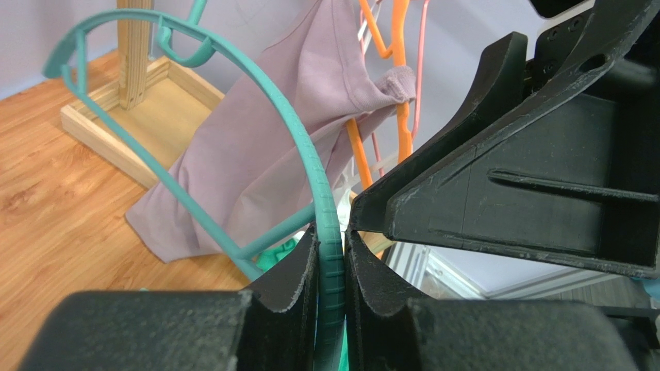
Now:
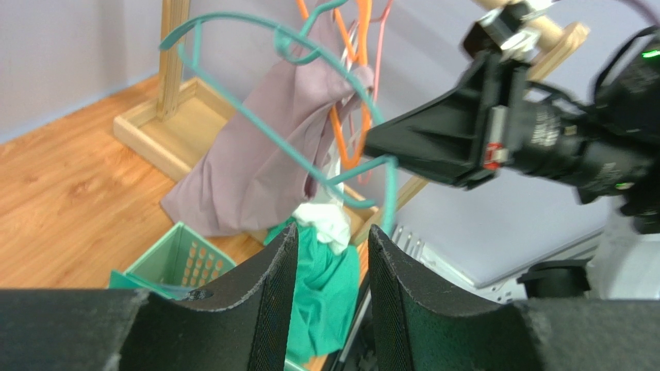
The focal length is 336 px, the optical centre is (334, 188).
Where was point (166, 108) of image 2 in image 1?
[131, 95]
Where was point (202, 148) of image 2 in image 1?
[179, 145]
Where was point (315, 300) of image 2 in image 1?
hidden
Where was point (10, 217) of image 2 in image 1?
out of view
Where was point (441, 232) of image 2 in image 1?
hidden
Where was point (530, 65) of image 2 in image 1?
moved
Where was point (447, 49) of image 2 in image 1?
[485, 36]
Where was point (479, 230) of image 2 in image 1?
hidden
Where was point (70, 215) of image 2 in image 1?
[4, 237]
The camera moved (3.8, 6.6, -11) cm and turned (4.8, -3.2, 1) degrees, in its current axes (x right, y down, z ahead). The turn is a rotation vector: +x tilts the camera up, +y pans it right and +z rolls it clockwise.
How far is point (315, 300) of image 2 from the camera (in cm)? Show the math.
In image 1: hidden, so can't triangulate
Estimated depth: about 61.2 cm
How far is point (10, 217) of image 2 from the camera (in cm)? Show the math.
In image 1: out of view, so can't triangulate
Estimated depth: about 53.5 cm
